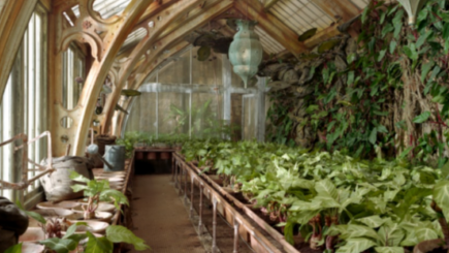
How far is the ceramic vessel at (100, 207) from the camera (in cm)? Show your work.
Edge pixels: (74, 206), (115, 208)
Real span ≈ 27.1 cm
Span in the image = √((115 − 74)² + (208 − 206)²) = 41 px
Focal length ≈ 450 px
Depth = focal length × real span ÷ span in the image = 450 × 27.1 ÷ 41 = 297.4 cm
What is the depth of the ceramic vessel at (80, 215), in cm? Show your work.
Edge pixels: (70, 214), (112, 217)
Real span ≈ 24.9 cm
Span in the image = √((112 − 70)² + (217 − 214)²) = 42 px
Depth = focal length × real span ÷ span in the image = 450 × 24.9 ÷ 42 = 266.8 cm
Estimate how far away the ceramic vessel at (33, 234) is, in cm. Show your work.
Edge pixels: (19, 237), (44, 236)
Real span ≈ 11.3 cm
Span in the image = √((44 − 19)² + (237 − 236)²) = 25 px
Depth = focal length × real span ÷ span in the image = 450 × 11.3 ÷ 25 = 203.4 cm
